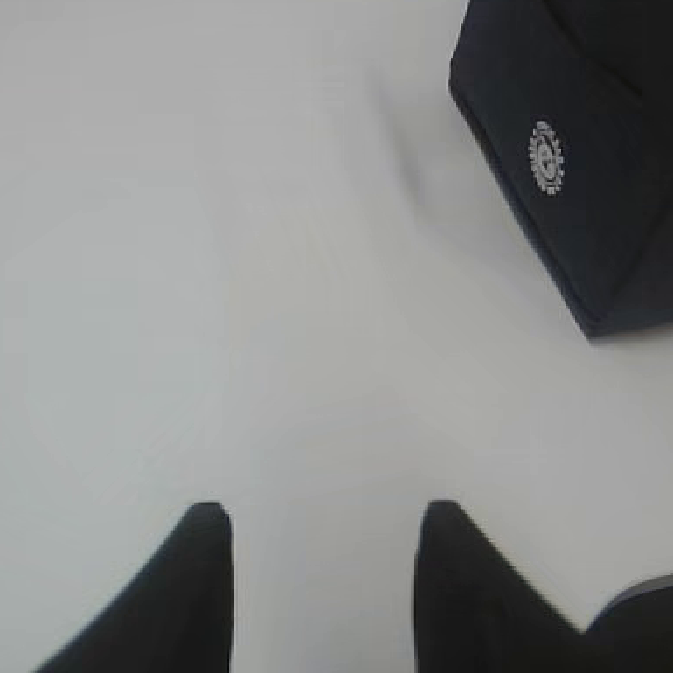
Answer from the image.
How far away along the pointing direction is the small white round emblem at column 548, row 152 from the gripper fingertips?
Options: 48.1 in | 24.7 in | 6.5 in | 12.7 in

12.7 in

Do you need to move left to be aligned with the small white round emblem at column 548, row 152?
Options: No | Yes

No

